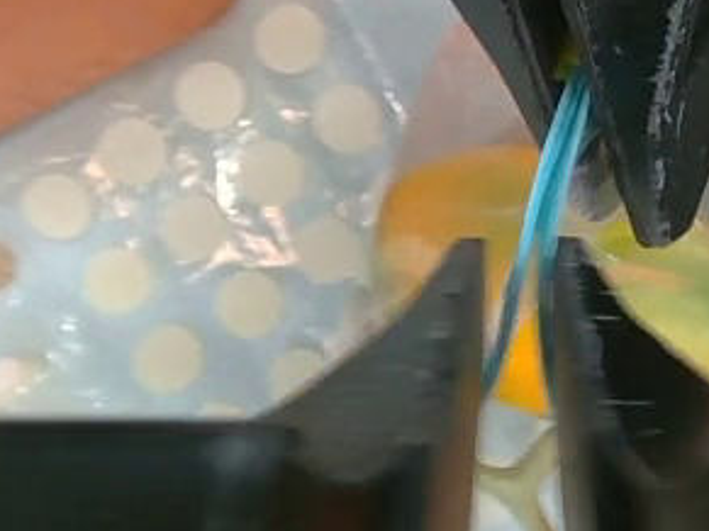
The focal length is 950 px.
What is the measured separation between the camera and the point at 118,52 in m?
0.395

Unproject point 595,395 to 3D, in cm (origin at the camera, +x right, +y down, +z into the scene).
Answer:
(2.2, 1.2, 8.7)

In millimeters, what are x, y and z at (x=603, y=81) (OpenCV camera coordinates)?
(30, -23, 112)

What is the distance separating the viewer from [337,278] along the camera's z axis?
42.3 centimetres

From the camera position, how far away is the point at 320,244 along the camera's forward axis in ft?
1.390

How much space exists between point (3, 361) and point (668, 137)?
386 mm

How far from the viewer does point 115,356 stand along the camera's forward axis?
0.443 meters

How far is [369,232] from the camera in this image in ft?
1.376

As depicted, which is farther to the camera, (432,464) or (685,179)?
(685,179)

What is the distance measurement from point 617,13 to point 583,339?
3.7cm

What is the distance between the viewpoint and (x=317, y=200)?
1.388ft

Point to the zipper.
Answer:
[546, 188]

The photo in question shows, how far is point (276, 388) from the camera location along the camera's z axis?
16.90 inches

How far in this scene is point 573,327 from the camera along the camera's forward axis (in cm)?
10.6

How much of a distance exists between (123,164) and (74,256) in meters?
0.046

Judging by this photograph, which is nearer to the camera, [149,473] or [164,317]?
[149,473]

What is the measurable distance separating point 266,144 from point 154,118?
5.1 cm
